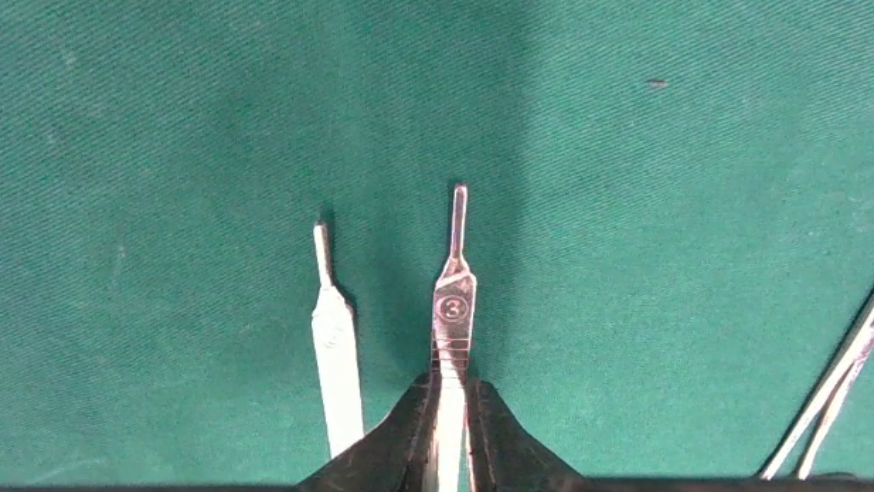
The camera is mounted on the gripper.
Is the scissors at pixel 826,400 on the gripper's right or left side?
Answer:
right
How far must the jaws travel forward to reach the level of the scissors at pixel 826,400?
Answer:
0.9 cm
